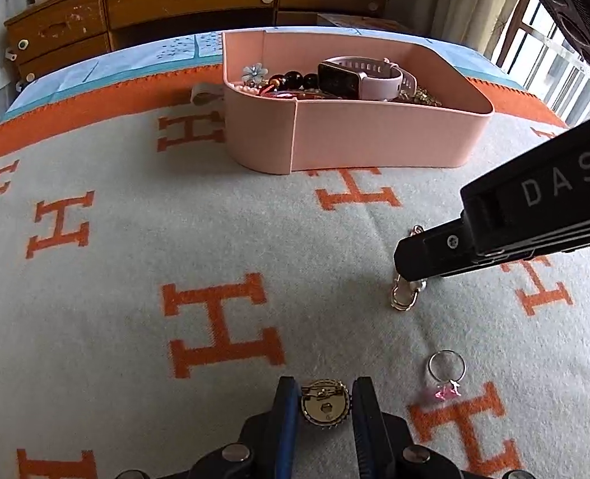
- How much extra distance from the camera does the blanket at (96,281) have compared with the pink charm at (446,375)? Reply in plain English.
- 0.8 inches.
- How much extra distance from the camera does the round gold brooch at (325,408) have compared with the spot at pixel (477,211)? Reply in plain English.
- 1.6 inches.
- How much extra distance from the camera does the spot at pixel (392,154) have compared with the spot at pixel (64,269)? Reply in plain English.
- 2.0 inches.
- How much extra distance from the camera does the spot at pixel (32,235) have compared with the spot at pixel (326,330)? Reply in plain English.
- 1.0 inches.
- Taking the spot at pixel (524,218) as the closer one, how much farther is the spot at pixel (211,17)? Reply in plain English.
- Close to 32.4 inches.
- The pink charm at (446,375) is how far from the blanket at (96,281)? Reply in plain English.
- Best guess: 6.6 inches.
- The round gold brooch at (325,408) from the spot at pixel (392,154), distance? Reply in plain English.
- Best guess: 6.0 inches.
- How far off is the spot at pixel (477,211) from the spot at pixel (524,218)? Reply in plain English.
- About 0.5 inches.
